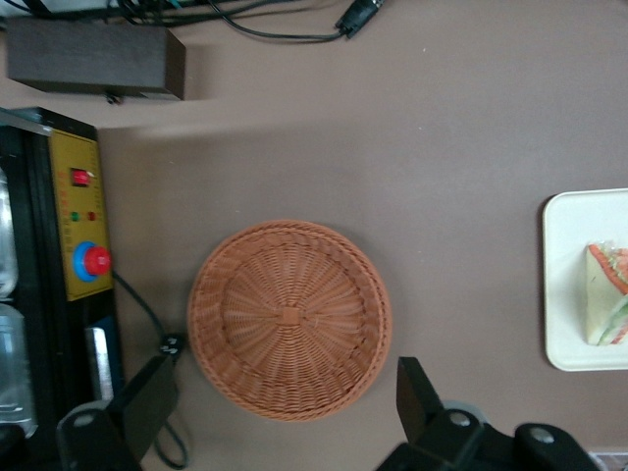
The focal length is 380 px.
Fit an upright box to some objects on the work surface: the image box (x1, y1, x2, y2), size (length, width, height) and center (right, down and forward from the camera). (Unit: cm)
- black rectangular box: [7, 18, 185, 99]; [22.7, 8.6, 7.2]; [-30.5, -24.7, 55.7] cm
- brown wicker basket: [188, 221, 392, 421]; [28.3, 28.1, 5.8]; [-3.5, 12.3, 56.5] cm

